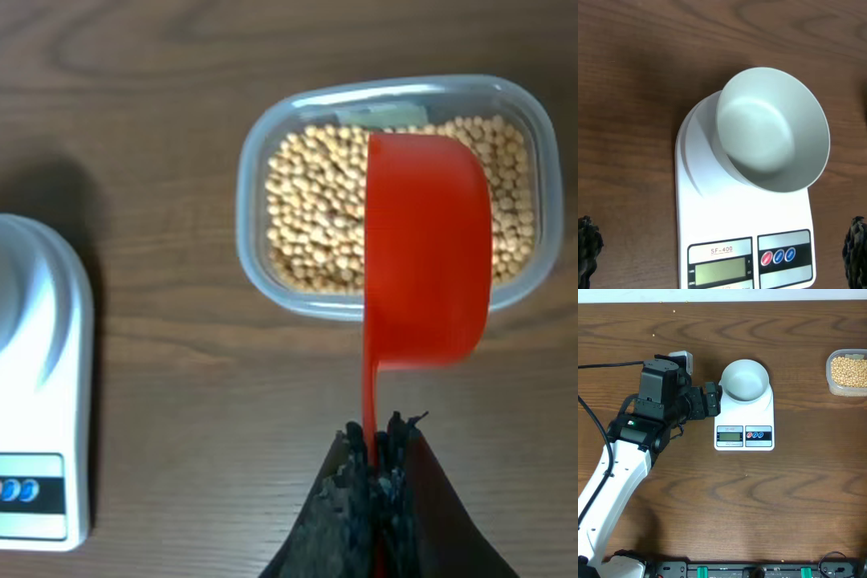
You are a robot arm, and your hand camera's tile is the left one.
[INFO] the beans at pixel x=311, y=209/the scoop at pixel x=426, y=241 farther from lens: the beans
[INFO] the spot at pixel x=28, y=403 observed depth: 36.1 cm
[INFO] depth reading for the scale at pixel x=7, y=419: 36.6 cm
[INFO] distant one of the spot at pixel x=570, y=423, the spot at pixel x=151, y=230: the spot at pixel x=151, y=230
